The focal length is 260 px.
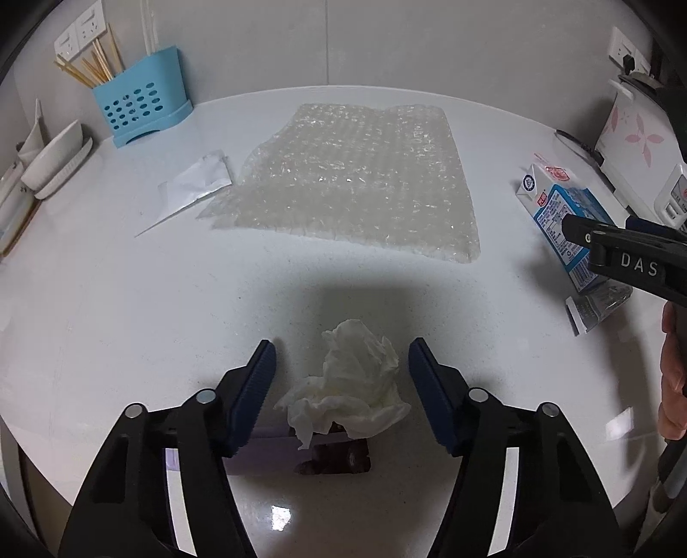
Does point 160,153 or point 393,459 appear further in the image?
point 160,153

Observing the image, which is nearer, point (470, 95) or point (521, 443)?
point (521, 443)

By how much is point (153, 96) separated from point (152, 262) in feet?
1.004

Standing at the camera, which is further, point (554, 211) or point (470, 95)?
point (470, 95)

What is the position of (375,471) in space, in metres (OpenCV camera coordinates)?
(0.015, 0.085, 0.096)

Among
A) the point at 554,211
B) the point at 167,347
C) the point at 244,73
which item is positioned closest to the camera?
the point at 167,347

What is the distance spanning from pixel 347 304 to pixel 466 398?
8.2cm

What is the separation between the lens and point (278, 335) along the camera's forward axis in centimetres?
13.1

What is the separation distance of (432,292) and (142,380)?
6.99 inches

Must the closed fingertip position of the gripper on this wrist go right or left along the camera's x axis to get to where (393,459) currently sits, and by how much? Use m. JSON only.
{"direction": "right", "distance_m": 0.024}

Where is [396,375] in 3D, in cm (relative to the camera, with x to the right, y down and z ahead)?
(2.6, 4.5, 12.0)

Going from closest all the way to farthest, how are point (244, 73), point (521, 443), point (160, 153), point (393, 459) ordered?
point (521, 443)
point (393, 459)
point (160, 153)
point (244, 73)

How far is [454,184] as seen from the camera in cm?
19.5

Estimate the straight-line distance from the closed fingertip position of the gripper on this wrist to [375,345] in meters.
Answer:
0.029

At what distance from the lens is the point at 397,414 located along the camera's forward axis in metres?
0.097

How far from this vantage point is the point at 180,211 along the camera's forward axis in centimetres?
18.2

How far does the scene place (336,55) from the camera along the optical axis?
28.2cm

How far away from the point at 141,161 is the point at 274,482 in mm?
372

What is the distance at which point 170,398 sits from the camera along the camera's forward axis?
11.0 centimetres

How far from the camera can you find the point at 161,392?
0.112 m

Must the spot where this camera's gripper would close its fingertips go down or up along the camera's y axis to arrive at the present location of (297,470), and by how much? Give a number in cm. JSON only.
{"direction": "down", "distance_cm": 4.5}

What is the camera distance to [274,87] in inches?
12.88

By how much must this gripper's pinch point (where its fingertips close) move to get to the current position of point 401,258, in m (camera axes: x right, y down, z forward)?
(0.036, -0.049, 0.026)

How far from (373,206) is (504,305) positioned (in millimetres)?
109

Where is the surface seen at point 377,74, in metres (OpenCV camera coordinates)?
(0.056, -0.317, 0.309)

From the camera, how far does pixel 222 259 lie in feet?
0.515
